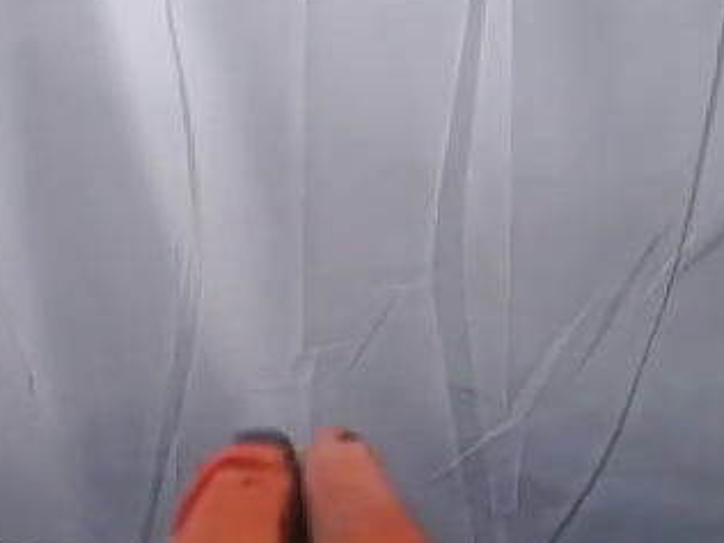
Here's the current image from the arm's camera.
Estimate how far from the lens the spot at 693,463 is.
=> Approx. 33.7 in.
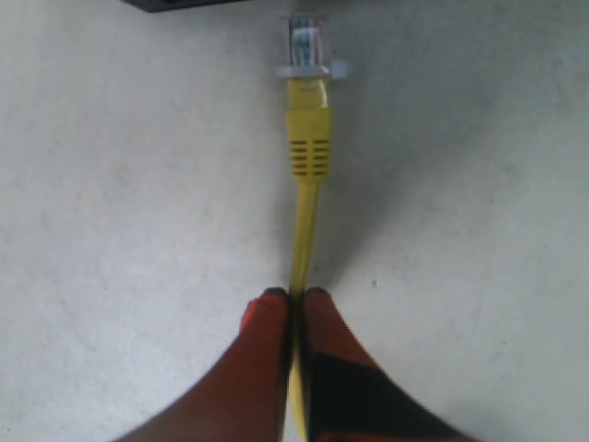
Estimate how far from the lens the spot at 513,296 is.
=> Approx. 5.4 in.
